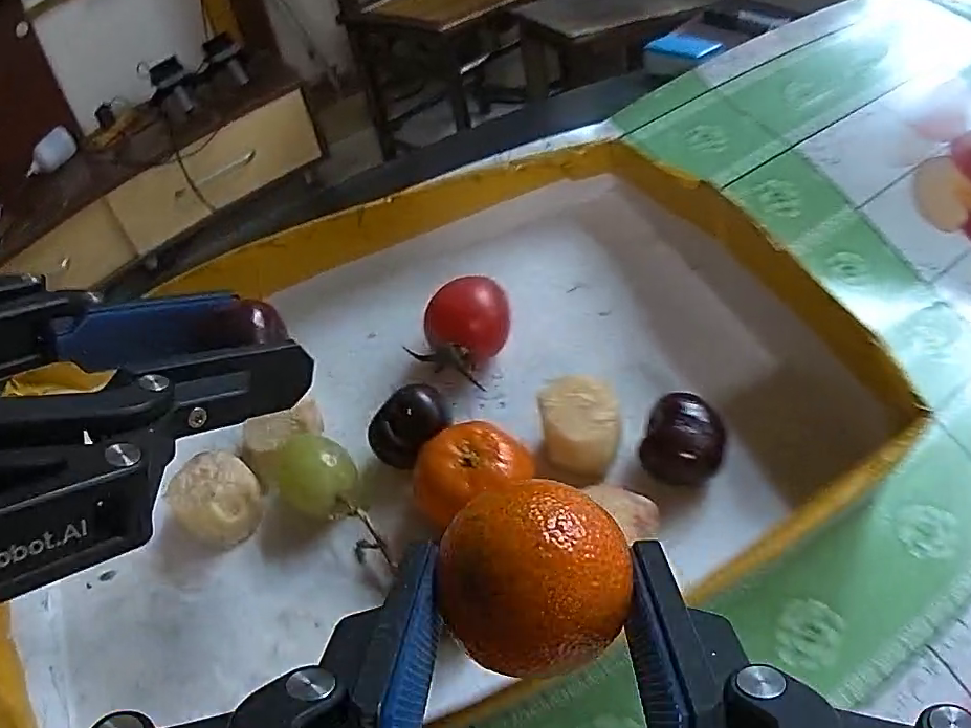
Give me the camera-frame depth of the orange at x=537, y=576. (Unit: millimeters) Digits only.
101

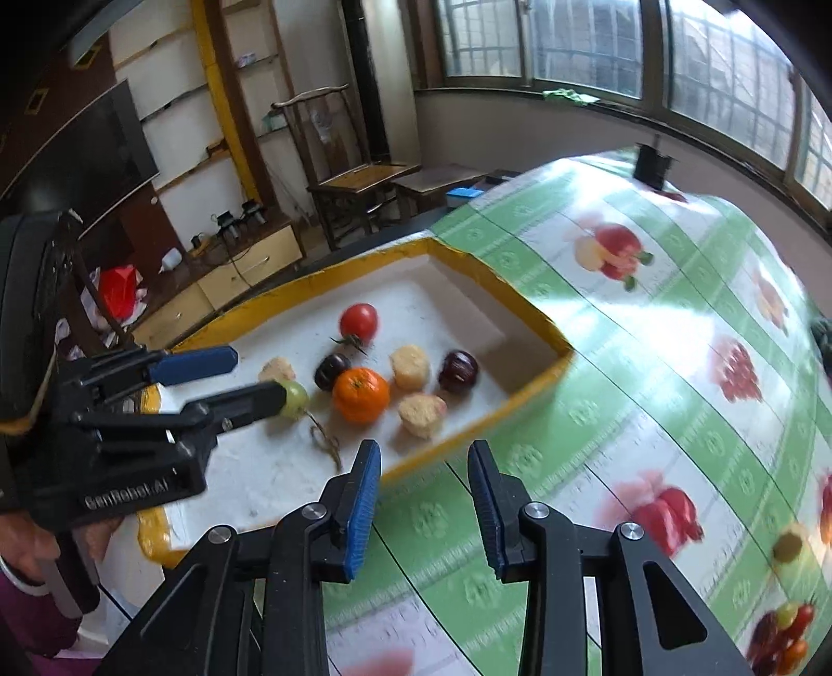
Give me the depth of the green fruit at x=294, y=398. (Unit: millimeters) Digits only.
206

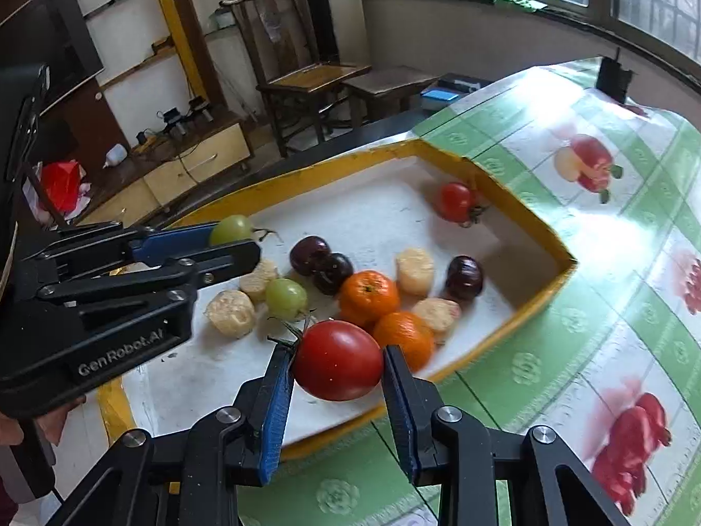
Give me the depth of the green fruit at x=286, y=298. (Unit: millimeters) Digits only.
198

